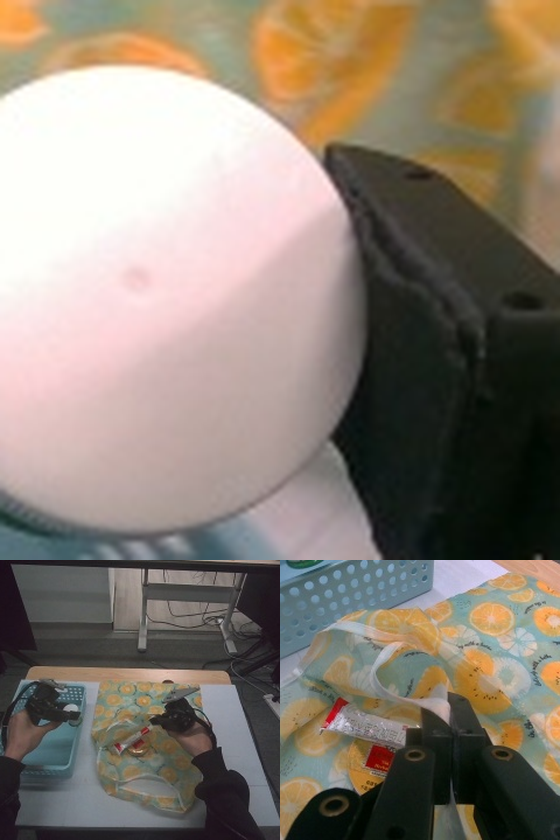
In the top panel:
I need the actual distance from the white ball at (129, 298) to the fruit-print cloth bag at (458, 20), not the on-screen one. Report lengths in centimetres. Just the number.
14.3

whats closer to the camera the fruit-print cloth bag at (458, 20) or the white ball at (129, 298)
white ball

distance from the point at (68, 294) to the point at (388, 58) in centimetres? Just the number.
14.5

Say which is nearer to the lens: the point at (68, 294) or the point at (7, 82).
point at (68, 294)

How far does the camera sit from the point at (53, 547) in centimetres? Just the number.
20.6

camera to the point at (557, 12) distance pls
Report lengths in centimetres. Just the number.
18.3

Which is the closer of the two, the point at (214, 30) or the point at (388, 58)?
point at (388, 58)

